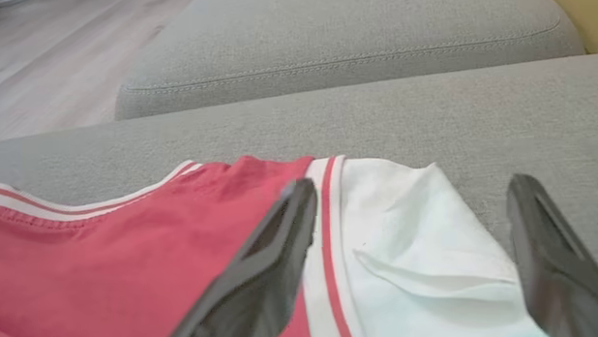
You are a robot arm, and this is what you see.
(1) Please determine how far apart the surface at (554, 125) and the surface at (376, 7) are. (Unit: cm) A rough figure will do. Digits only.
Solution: 35
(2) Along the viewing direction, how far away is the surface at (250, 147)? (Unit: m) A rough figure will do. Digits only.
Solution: 0.30
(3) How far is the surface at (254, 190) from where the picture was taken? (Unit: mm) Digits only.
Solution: 244
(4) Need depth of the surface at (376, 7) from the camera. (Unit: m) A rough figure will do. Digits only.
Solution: 0.56
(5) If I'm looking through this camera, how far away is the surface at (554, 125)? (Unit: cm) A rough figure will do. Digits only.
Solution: 25
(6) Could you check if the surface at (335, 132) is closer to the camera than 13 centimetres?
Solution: No.
